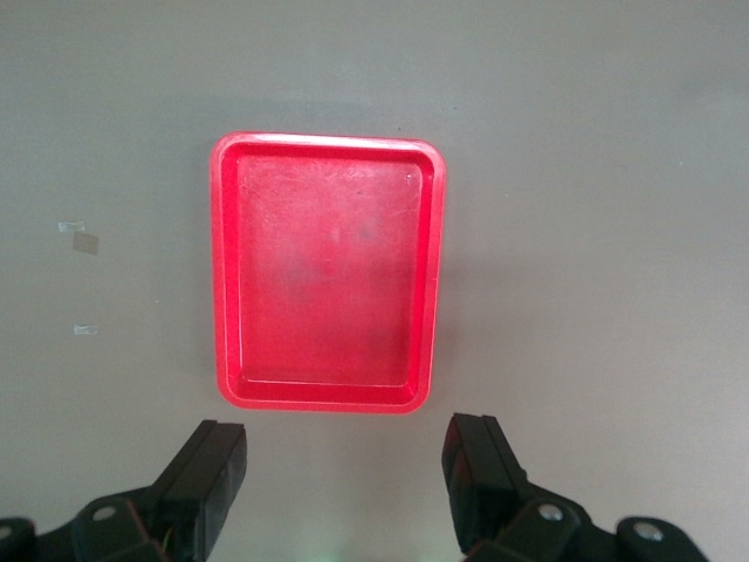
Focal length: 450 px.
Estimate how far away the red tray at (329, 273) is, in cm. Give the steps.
Real size: about 33.0 cm
Opposite edges: (318, 410), (329, 136)
Size in the image = sqrt((329 - 318)^2 + (410 - 136)^2) = 274 px
Distance from the camera = focal length * real size / size in the image = 450 * 33.0 / 274 = 54.2 cm
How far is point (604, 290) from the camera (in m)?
0.570
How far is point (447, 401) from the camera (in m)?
0.601
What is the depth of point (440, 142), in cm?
52.9
